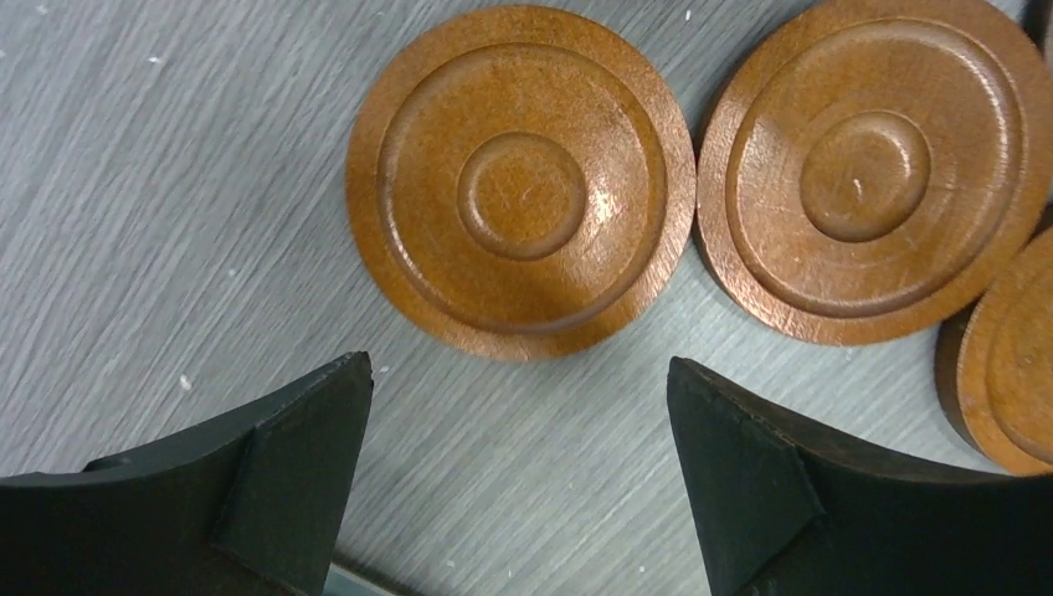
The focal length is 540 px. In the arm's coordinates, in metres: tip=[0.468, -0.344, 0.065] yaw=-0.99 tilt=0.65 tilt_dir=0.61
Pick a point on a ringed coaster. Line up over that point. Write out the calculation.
Ringed coaster: pixel (520, 160)
Going straight down, the gripper lands at: (521, 333)
Error right in the image ≈ 0.000 m
Error up in the image ≈ 0.056 m
Image right, in the arm's axes = (cos(yaw), sin(yaw)) = (cos(-0.99), sin(-0.99)) = (0.549, -0.836)
Image up, in the arm's axes = (-sin(yaw), cos(yaw)) = (0.836, 0.549)
Move = error right · image right + error up · image up = 0.000 · (0.549, -0.836) + 0.056 · (0.836, 0.549) = (0.047, 0.031) m
New position = tip + move = (0.468, -0.344) + (0.047, 0.031) = (0.515, -0.313) m
Length of the move = √(0.047² + 0.031²) = 0.056 m
Already lined up (within 0.02 m)? 0.056 ≥ 0.02, so no
